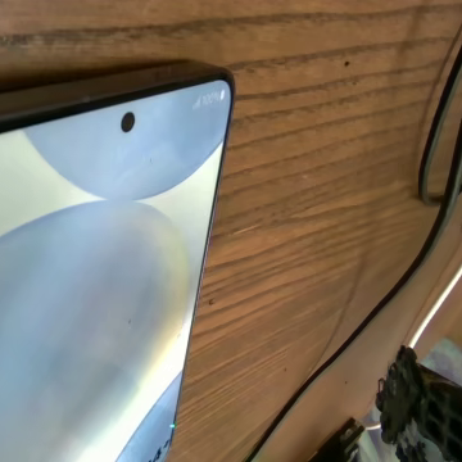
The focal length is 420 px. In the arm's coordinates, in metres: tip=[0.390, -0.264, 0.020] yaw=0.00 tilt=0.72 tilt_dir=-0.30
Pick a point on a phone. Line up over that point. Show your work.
Phone: pixel (34, 191)
Spot straight below the gripper: (139, 324)
Gap right in the picture ≈ -0.019 m
Gap up in the picture ≈ 0.049 m
Picture right, in the arm's axes = (cos(yaw), sin(yaw)) = (cos(0.00), sin(0.00)) = (1.000, 0.000)
Picture up, in the arm's axes = (-sin(yaw), cos(yaw)) = (0.000, 1.000)
Move = gap right * picture right + gap up * picture up = -0.019 * (1.000, 0.000) + 0.049 * (0.000, 1.000) = (-0.019, 0.049) m
Goal = tip + move = (0.390, -0.264) + (-0.019, 0.049) = (0.371, -0.215) m
Distance to move = sqrt((-0.019)^2 + 0.049^2) = 0.053 m
Already lined up (within 0.02 m)? 0.053 >= 0.02, so no
